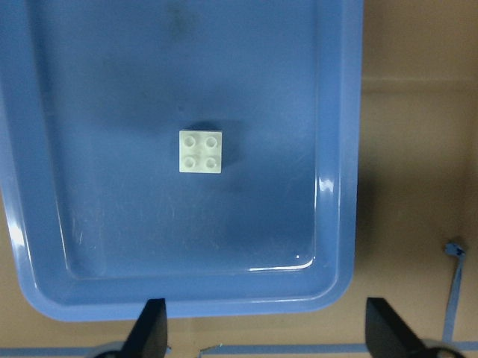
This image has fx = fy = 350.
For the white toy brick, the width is 1.2 inches.
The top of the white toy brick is 0.9 inches above the table.
